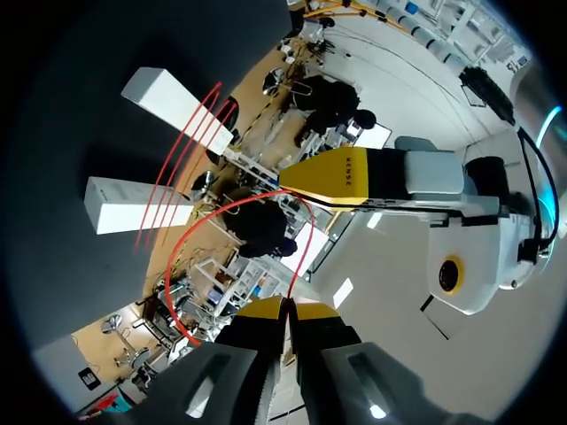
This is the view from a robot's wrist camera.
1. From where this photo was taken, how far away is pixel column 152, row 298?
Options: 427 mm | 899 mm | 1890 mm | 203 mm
1890 mm
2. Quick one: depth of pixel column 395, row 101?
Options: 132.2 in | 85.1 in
85.1 in
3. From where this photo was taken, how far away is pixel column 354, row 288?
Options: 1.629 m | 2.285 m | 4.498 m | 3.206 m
3.206 m
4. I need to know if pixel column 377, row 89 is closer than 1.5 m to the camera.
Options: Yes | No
No
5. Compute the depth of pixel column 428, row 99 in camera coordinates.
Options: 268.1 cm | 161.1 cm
161.1 cm
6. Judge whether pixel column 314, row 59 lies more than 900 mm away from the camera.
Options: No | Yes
Yes
